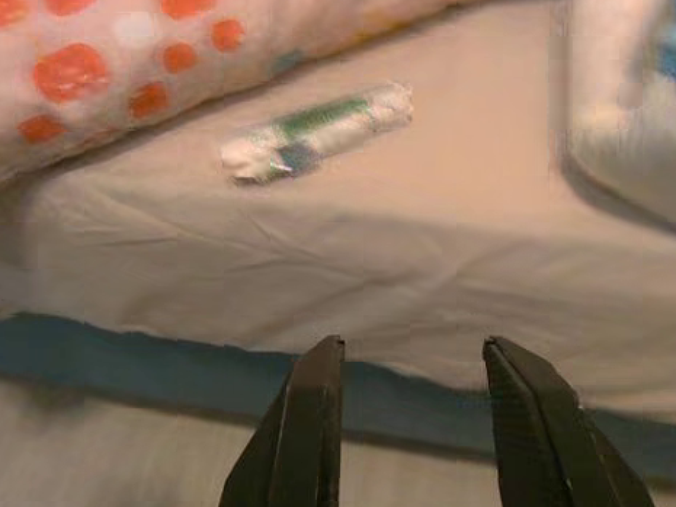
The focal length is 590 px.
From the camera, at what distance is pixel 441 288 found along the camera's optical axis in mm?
415

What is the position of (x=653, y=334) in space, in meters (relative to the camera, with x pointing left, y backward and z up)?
(-0.212, -0.387, -0.055)

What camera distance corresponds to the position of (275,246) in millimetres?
435

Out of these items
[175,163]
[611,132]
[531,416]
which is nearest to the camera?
[531,416]

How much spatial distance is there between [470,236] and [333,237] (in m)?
0.096

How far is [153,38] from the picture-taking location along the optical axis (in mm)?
423

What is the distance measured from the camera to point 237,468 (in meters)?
0.077

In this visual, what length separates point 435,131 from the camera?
0.462 metres

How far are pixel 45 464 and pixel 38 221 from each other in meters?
0.509

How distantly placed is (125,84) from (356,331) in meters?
0.241

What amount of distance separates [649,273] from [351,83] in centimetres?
28.0

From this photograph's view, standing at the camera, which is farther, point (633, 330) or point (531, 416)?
point (633, 330)

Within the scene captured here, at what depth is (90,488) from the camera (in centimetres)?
79.8

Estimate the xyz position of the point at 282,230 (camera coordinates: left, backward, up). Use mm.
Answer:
(40, -434, 17)

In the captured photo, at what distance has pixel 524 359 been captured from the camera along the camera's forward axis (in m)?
0.098

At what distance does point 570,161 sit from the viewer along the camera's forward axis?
1.383 feet

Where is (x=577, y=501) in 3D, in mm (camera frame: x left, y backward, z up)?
(-28, -67, -29)

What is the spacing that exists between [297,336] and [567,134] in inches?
10.16

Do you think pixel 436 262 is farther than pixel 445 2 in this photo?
No

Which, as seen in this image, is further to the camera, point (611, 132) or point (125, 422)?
point (125, 422)

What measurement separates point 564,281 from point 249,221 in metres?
0.226

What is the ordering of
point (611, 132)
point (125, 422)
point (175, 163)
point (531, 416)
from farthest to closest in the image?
point (125, 422) > point (175, 163) > point (611, 132) > point (531, 416)

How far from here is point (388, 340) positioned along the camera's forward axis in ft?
1.493
